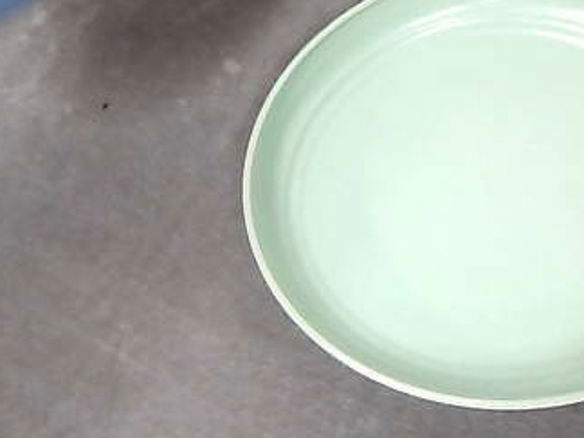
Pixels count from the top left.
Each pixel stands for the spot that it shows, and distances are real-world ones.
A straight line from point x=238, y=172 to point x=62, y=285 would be 9.9 cm long.
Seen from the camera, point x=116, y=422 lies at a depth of 33.7 cm.
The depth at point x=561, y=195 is 34.2 cm.
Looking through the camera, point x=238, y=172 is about 38.3 cm away.
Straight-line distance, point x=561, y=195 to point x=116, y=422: 20.5 cm.
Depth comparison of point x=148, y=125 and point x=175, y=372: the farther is point x=148, y=125.
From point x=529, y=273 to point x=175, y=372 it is 14.9 cm.
